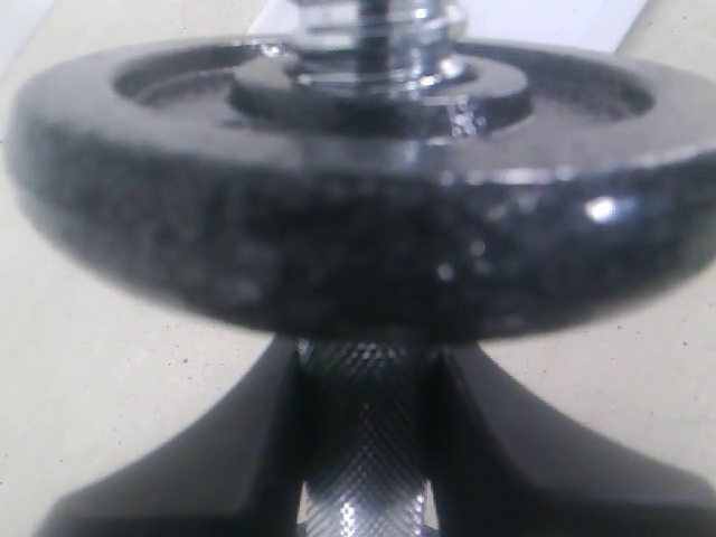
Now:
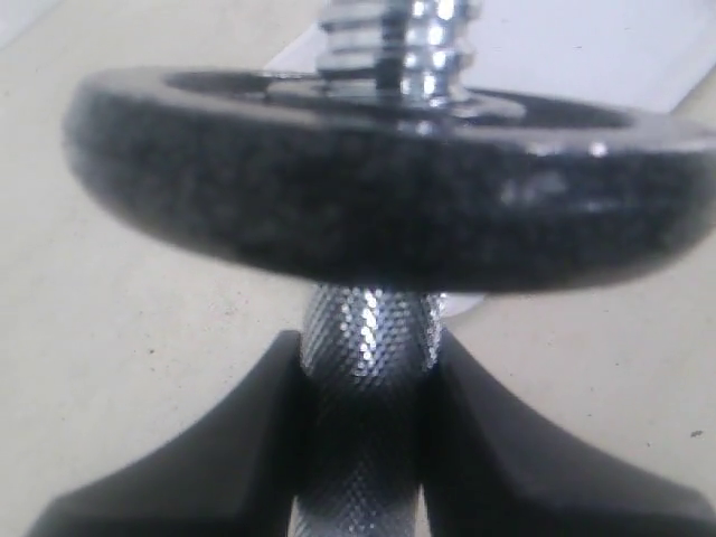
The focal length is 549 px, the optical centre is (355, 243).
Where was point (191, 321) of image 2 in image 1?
[208, 326]
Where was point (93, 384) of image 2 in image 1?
[128, 405]
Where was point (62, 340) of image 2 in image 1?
[91, 369]
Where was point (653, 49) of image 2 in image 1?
out of view
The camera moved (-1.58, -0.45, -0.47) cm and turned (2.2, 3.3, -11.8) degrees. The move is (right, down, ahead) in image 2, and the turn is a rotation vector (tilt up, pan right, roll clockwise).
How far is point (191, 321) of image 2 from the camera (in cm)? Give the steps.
In image 1: (208, 326)
Lens distortion: small
Corrected for the turn = (208, 326) rotated by (-2.2, -3.3, 11.8) degrees = (156, 313)
Shift in x = 156 − 191 = -35 px
Pixels from centre = 156 − 355 = -199 px
Depth = (focal length × move right − pixels from centre × move ahead) ÷ shift = (549 × (-1.58) − (-199) × (-0.47)) ÷ (-35) = (-867.42 − 93.53) ÷ (-35) = -960.95 ÷ (-35) = 27.5 cm
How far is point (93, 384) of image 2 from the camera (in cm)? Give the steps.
In image 1: (128, 405)
Lens distortion: small
Corrected for the turn = (128, 405) rotated by (-2.2, -3.3, 11.8) degrees = (56, 378)
Shift in x = 56 − 93 = -37 px
Pixels from centre = 56 − 355 = -299 px
Depth = (focal length × move right − pixels from centre × move ahead) ÷ shift = (549 × (-1.58) − (-299) × (-0.47)) ÷ (-37) = (-867.42 − 140.53) ÷ (-37) = -1007.95 ÷ (-37) = 27.2 cm
